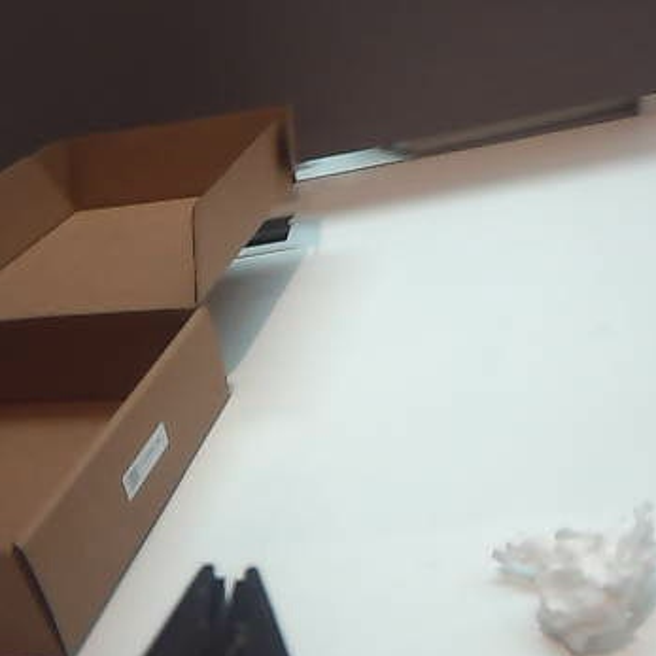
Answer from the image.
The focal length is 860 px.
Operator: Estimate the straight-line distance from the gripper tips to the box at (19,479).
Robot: 0.415 m
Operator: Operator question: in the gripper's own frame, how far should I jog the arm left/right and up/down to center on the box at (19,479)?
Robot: left: 0.157 m; down: 0.265 m
